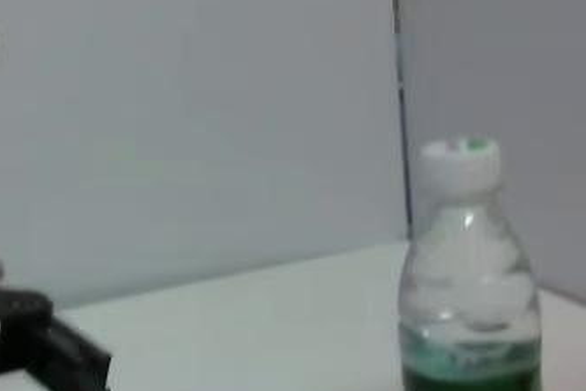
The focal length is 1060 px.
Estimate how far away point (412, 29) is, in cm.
88.9
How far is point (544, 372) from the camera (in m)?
0.654
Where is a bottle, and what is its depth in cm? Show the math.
Pixel: (470, 319)
Endpoints: (402, 345), (539, 340)
Size in the image = √((539 − 402)² + (345 − 340)²) = 137 px
True size ≈ 5.7 cm
Depth = focal length × true size ÷ size in the image = 1060 × 5.7 ÷ 137 = 44.1 cm
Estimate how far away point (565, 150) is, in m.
0.738
